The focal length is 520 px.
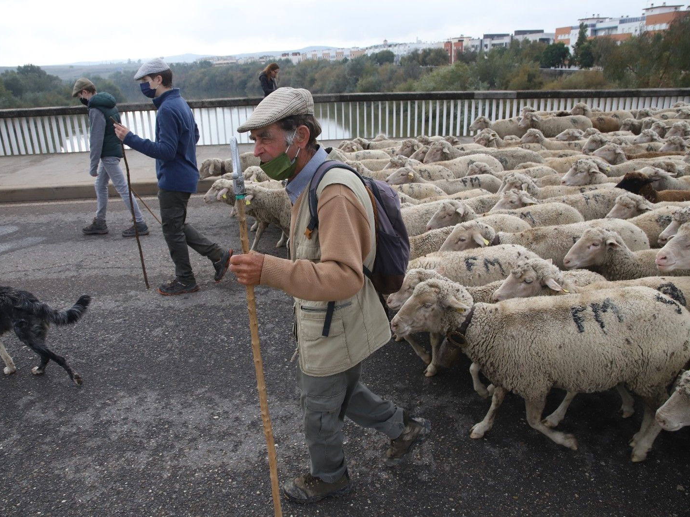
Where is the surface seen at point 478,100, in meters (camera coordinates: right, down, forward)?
(3.72, -4.40, 14.55)

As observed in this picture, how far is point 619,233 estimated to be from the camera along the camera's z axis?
16.5 ft

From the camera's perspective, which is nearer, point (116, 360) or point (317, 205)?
point (317, 205)

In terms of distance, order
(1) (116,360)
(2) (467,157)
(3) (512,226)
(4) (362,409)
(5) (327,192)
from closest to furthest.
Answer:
1. (5) (327,192)
2. (4) (362,409)
3. (1) (116,360)
4. (3) (512,226)
5. (2) (467,157)

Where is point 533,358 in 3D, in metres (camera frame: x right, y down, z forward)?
(1.15, 0.61, 3.21)

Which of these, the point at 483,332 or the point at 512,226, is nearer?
the point at 483,332

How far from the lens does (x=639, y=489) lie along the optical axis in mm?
2887

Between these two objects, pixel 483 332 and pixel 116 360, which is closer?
pixel 483 332

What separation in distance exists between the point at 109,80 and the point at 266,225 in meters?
28.8

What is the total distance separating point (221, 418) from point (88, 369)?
4.49 feet

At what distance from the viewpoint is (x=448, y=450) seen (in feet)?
10.5

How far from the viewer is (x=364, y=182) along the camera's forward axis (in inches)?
88.2

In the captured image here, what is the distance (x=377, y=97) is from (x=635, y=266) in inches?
422

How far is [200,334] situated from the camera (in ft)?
15.2

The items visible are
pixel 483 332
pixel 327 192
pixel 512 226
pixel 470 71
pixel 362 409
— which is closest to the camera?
pixel 327 192

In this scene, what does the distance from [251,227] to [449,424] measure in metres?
5.22

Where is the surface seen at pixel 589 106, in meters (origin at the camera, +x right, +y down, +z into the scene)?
(6.51, -4.04, 13.99)

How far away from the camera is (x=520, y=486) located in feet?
9.57

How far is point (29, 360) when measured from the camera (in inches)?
167

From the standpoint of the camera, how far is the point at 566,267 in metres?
4.71

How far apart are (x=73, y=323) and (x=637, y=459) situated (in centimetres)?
397

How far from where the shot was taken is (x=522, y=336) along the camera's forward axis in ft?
10.7

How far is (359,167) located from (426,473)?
5.24 metres
